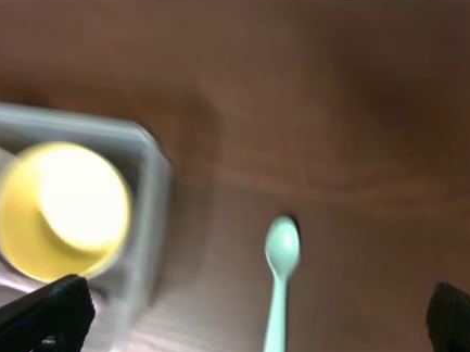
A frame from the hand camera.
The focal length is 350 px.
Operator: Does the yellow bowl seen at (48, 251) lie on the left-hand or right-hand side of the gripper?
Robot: Easy: left.
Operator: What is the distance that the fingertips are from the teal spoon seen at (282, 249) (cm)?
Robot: About 26 cm straight-line.
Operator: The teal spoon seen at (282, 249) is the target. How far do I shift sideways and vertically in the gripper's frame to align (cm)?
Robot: Move the gripper 3 cm right and 14 cm down.
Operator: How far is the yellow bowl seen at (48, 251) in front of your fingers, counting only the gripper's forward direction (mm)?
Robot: 196 mm.
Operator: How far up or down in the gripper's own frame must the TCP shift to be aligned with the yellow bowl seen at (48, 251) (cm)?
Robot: It's 13 cm down in the gripper's frame.
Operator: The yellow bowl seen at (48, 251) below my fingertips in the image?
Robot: No.
